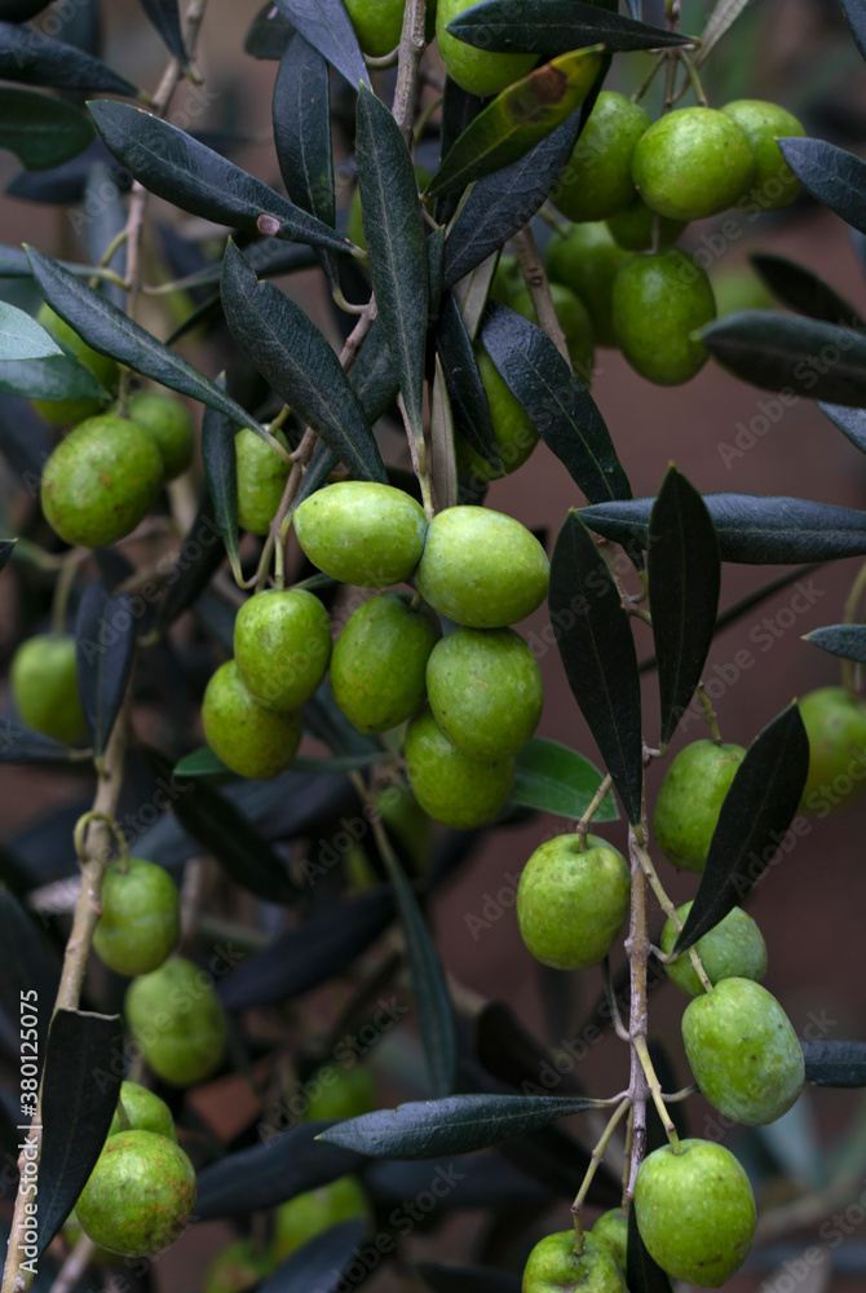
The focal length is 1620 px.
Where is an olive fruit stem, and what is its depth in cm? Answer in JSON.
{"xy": [595, 1168], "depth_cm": 25.3}
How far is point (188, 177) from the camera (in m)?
0.268
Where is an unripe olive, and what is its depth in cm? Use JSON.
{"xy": [743, 1051], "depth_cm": 23.8}
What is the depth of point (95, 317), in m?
0.278
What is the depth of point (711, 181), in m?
0.274
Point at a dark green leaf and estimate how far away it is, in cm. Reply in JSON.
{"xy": [394, 246], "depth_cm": 26.3}
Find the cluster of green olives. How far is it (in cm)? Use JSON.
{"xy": [396, 647], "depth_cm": 26.1}
